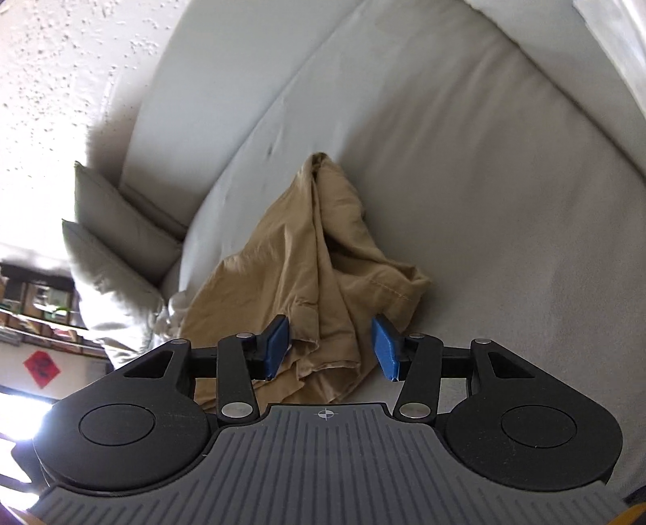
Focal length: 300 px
For pixel [477, 162] versus pixel [171, 50], the deeper object is pixel [171, 50].
The distance from the camera to pixel [116, 68] comes out to 455 millimeters.
The distance separating pixel [171, 50] and pixel [116, 68] is roughly 223 millimeters.
From the lens, pixel [297, 253] is about 165 millimeters away.
The distance between the lens and pixel [160, 189] is 667 millimeters.
The z-distance from the camera to pixel [331, 186] is 202 millimeters.
Along the camera's viewing axis, pixel [508, 264] is 129 millimeters out.
